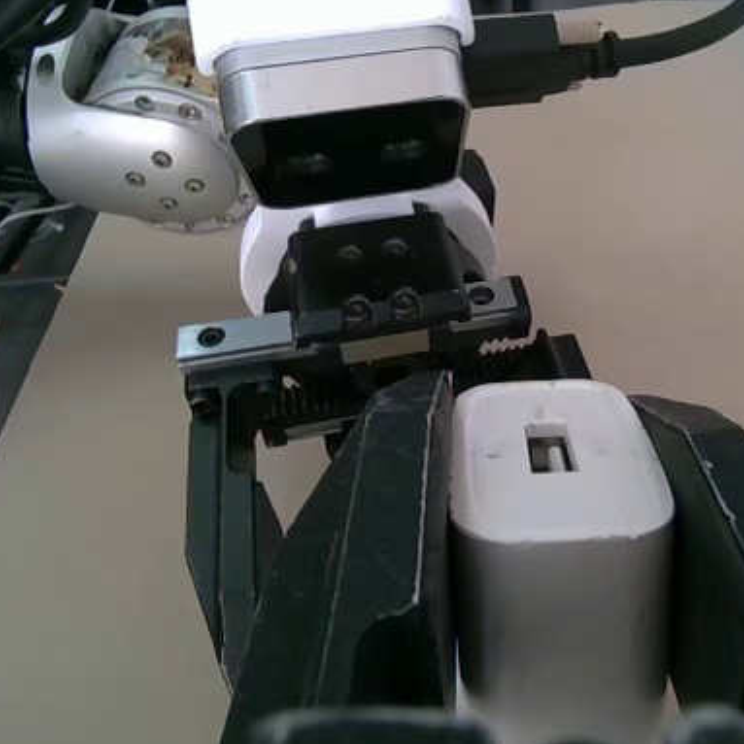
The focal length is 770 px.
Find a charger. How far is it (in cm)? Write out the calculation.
Position in the image: (558, 511)
Edges: (457, 572), (671, 572)
Size in pixels = 671 - 457 = 214 px
Actual size ~ 2.0 cm
Depth = focal length * actual size / size in pixels = 770 * 2.0 / 214 = 7.2 cm
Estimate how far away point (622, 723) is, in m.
0.078
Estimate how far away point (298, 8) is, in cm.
11.9
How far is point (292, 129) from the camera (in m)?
0.124
